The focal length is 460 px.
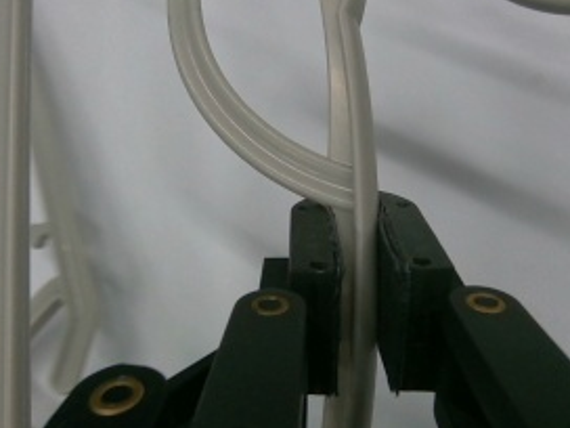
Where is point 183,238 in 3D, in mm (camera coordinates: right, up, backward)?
(-38, -9, -177)

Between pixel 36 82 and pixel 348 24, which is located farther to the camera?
pixel 36 82

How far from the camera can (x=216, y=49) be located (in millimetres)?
205

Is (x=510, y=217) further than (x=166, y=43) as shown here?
No

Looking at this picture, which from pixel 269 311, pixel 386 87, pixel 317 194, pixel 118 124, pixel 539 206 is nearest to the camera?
pixel 269 311

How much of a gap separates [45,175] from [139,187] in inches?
1.84

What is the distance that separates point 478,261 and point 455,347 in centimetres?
9.5

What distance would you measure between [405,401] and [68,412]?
0.111 m

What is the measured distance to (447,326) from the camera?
0.068 meters

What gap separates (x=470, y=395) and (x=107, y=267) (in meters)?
0.150

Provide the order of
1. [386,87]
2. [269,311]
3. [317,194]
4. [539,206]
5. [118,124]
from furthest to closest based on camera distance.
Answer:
[118,124] > [386,87] > [539,206] > [317,194] > [269,311]

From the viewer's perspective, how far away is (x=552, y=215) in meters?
0.148

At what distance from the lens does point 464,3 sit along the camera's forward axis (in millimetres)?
185

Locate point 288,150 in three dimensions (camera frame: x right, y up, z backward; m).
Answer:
(0.001, 0.014, -0.096)

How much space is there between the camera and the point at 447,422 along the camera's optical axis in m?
0.069

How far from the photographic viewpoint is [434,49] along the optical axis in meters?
0.180

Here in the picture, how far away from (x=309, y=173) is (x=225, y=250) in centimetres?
8.4

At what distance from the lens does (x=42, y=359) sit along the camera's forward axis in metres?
0.173

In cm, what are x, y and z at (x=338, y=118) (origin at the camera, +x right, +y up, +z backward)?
(1.2, 2.1, -9.9)

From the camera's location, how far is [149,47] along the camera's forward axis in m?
0.215

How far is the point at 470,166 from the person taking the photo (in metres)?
0.161

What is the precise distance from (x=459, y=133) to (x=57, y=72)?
0.186 meters

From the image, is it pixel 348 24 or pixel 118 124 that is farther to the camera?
pixel 118 124
